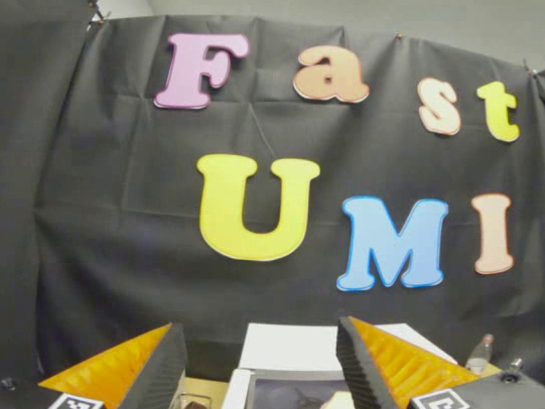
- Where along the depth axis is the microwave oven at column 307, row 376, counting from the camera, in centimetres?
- 52.9 centimetres.
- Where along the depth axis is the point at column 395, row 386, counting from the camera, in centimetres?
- 8.9 centimetres.
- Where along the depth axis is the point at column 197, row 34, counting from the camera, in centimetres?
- 103.5 centimetres.
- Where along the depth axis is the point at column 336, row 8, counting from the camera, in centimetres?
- 213.5 centimetres.
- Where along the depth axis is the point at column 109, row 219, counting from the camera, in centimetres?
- 84.6 centimetres.
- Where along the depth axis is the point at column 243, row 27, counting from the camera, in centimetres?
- 106.4 centimetres.
